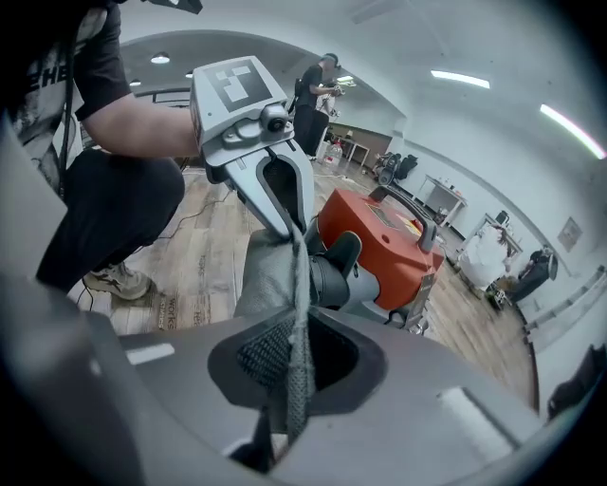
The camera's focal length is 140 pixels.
please estimate depth for the orange vacuum cleaner at <385, 241> 0.156 meters
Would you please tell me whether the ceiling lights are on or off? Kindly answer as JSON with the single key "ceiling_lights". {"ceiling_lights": "on"}
Camera-wise, the point at <350, 131> or the point at <344, 292>, which is closer? The point at <344, 292>
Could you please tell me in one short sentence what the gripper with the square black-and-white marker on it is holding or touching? It is holding a grey, woven-looking strap or cord.
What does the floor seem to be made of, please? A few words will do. Wood or wood-look planks
Compared with the point at <261, 143>, is the point at <395, 168> farther from the camera? Yes
